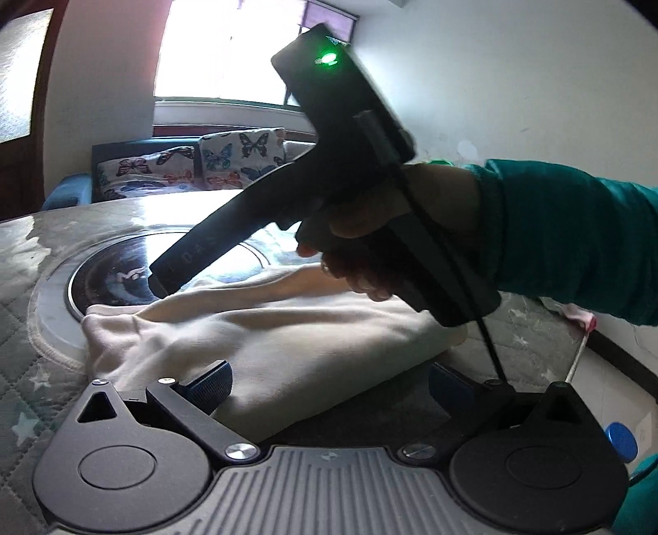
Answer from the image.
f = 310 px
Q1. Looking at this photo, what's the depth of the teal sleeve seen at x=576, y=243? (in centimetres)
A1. 14.2cm

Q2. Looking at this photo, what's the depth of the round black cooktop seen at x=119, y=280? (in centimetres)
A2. 26.8cm

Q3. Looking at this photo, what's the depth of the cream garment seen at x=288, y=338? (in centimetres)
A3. 19.1cm

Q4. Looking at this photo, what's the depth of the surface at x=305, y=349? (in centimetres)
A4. 18.2cm

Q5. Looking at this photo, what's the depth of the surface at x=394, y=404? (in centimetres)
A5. 19.8cm

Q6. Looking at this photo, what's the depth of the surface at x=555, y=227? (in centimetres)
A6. 14.5cm

